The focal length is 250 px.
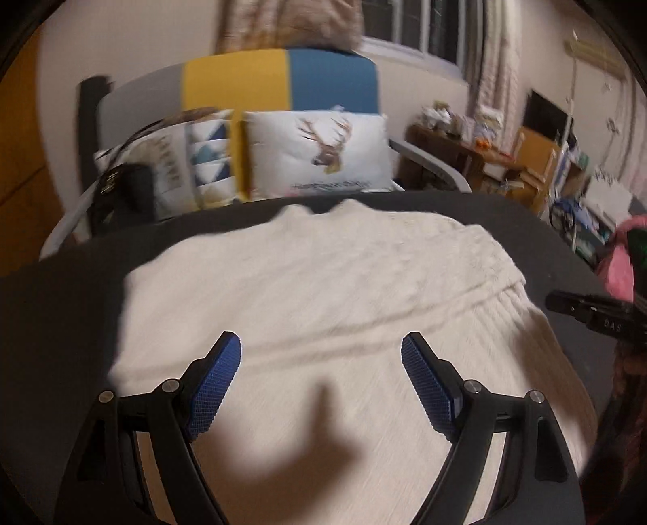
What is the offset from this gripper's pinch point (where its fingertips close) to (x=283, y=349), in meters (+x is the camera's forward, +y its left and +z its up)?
(0.069, 0.029, -0.031)

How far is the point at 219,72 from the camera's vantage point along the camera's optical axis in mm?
605

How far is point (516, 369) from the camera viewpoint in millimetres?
176

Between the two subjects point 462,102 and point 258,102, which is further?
point 462,102

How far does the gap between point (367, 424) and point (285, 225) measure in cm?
24.2

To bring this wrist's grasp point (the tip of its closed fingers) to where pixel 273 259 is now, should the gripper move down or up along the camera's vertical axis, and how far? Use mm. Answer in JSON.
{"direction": "up", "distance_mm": 47}

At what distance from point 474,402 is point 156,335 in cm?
23.4

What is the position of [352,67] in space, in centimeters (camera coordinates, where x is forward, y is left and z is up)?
(73.2, -13.4, 80.2)

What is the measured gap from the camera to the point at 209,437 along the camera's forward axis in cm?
13.8

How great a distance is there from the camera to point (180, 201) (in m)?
0.67

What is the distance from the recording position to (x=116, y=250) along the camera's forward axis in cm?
30.5

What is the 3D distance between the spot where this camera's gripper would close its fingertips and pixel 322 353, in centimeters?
7.7

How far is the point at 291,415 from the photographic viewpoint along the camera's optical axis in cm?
15.8

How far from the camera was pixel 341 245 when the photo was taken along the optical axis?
277mm

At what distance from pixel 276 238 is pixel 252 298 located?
9.5 centimetres

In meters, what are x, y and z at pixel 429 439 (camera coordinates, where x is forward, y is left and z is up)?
(0.141, -0.083, -0.126)

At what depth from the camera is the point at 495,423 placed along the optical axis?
51mm

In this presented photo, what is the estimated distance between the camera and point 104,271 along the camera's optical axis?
0.27m

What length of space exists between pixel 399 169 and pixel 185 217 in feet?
4.42

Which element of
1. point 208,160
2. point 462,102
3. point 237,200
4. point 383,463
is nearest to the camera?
point 383,463

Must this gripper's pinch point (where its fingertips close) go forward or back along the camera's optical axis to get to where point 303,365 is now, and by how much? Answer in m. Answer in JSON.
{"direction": "forward", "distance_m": 0.059}

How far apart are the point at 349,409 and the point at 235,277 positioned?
0.16 metres

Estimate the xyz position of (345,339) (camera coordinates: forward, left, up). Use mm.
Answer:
(210, -24, -60)

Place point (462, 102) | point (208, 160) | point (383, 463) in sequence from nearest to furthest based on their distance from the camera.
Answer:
1. point (383, 463)
2. point (208, 160)
3. point (462, 102)

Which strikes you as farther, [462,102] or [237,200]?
[462,102]

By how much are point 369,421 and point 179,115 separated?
90.0 cm

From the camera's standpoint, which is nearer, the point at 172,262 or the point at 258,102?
the point at 172,262
